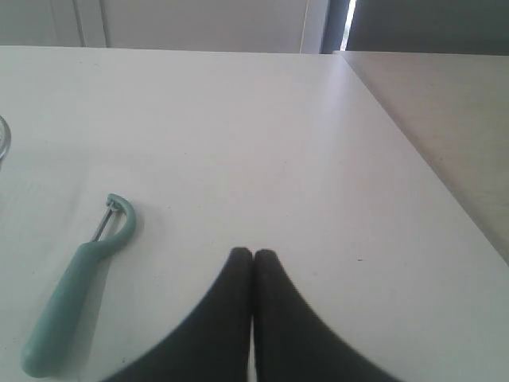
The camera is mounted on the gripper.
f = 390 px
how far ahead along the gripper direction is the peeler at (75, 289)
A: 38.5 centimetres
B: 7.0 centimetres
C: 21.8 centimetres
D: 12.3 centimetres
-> D
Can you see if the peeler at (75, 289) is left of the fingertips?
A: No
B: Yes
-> B
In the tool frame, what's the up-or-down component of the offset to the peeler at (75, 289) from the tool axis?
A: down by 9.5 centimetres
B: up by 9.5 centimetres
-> A
